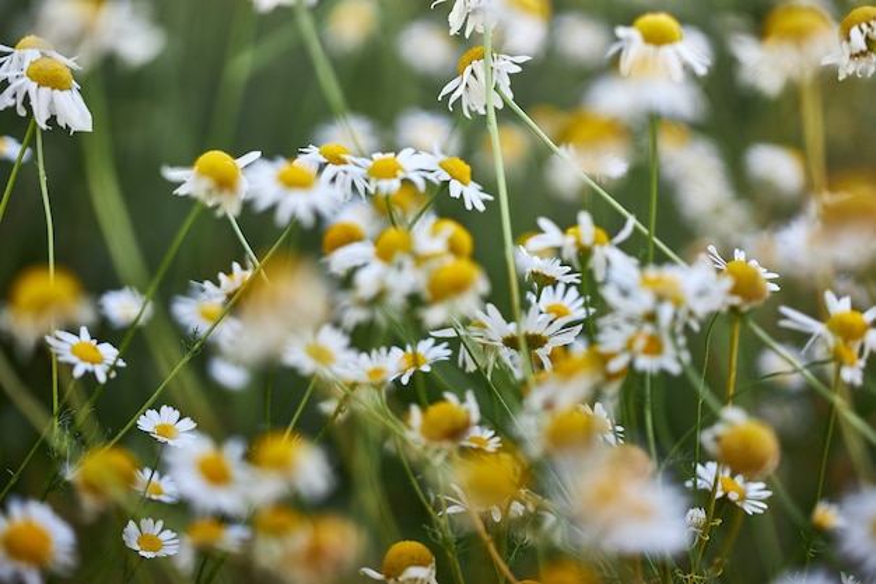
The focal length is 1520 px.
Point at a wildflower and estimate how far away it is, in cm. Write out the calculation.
Position in the image: (657, 48)
Edge pixels: (615, 32), (708, 63)
Span in the image = sqrt((708 - 615)^2 + (63 - 32)^2) = 98 px
True span: about 1.7 cm
Depth = focal length * true span / span in the image = 1520 * 1.7 / 98 = 26.4 cm
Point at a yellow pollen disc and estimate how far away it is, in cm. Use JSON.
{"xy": [445, 422], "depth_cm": 22.7}
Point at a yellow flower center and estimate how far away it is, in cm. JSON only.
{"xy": [658, 28], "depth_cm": 26.9}
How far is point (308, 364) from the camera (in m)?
0.237
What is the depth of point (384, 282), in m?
0.227
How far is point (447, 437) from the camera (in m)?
0.226
